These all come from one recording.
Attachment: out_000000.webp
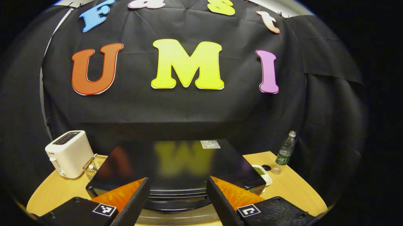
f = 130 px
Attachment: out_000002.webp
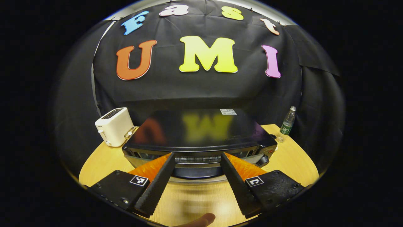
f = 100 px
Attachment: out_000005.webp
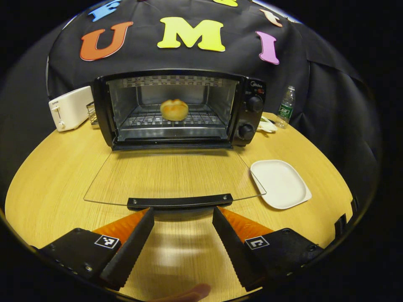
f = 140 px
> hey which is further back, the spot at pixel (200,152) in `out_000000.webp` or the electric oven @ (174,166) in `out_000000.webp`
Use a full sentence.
Of the spot at pixel (200,152) in `out_000000.webp` and the electric oven @ (174,166) in `out_000000.webp`, the camera is farther from the spot at pixel (200,152) in `out_000000.webp`.
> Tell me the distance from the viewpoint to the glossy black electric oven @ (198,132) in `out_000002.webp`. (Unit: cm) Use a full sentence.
The glossy black electric oven @ (198,132) in `out_000002.webp` sits 19.7 cm from the camera.
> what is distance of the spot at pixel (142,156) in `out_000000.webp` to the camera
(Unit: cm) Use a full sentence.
The photo places the spot at pixel (142,156) in `out_000000.webp` at a depth of 23.8 cm.
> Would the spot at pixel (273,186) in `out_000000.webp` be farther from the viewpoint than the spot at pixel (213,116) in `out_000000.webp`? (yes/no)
no
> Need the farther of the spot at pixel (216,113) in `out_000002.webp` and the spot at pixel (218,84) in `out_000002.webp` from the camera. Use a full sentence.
Between the spot at pixel (216,113) in `out_000002.webp` and the spot at pixel (218,84) in `out_000002.webp`, the greater distance from the camera belongs to the spot at pixel (218,84) in `out_000002.webp`.
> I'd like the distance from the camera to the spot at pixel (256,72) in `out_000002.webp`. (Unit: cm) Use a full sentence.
The camera sees the spot at pixel (256,72) in `out_000002.webp` at a depth of 47.1 cm.
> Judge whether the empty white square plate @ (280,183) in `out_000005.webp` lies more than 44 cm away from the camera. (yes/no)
no
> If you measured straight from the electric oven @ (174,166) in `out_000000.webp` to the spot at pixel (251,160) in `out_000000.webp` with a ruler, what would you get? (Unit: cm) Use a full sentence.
Taking depth into account, the electric oven @ (174,166) in `out_000000.webp` and the spot at pixel (251,160) in `out_000000.webp` are 44.2 cm apart.
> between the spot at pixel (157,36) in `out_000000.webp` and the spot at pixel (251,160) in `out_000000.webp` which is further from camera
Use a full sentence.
Comparing the spot at pixel (157,36) in `out_000000.webp` with the spot at pixel (251,160) in `out_000000.webp`, the object at greater depth is the spot at pixel (251,160) in `out_000000.webp`.
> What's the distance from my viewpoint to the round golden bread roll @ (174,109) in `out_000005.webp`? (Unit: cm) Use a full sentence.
Along the camera's viewing axis, the round golden bread roll @ (174,109) in `out_000005.webp` is 28.1 cm out.
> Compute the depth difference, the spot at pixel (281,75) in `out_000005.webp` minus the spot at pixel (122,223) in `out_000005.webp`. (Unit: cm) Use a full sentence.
The spot at pixel (281,75) in `out_000005.webp` is more remote from the camera than the spot at pixel (122,223) in `out_000005.webp` by 48.3 cm.
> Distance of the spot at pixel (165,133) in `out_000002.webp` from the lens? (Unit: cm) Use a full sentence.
The estimated depth of the spot at pixel (165,133) in `out_000002.webp` from the camera is 19.2 cm.
